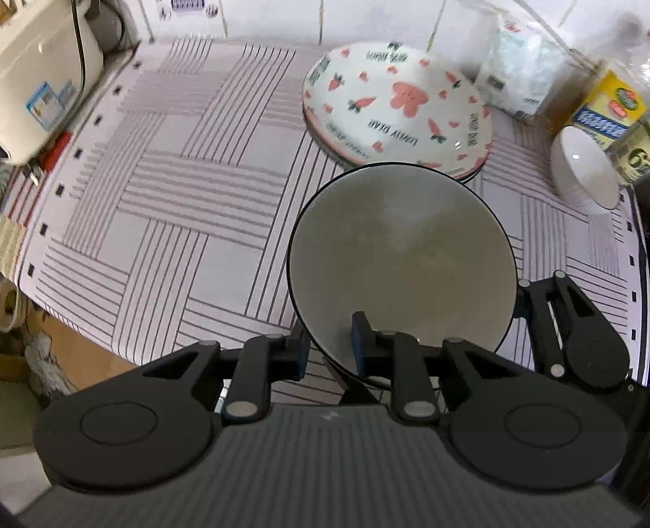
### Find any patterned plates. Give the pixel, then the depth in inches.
(x=398, y=106), 11.7 inches

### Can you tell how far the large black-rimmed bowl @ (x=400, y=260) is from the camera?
6.5 inches

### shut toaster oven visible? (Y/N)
N

